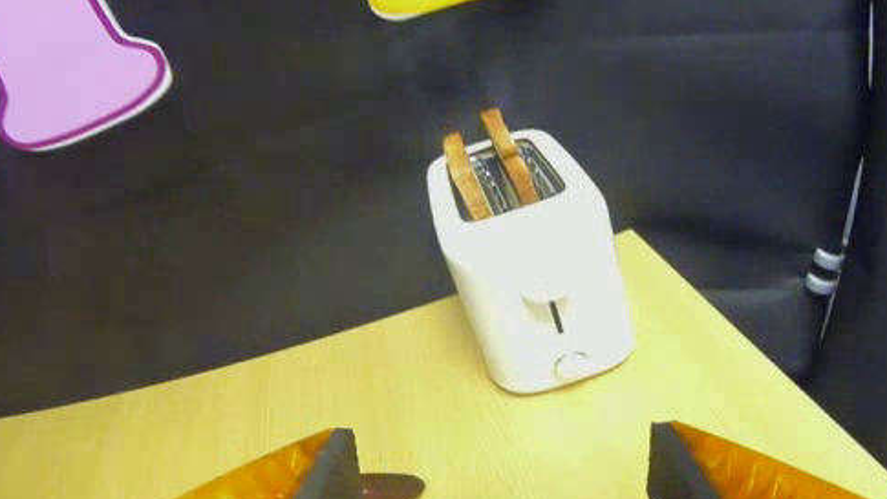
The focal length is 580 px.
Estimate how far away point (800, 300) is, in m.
0.611
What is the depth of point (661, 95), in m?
0.522
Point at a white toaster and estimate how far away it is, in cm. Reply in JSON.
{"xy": [536, 271], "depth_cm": 38.8}
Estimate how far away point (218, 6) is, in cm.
37.3
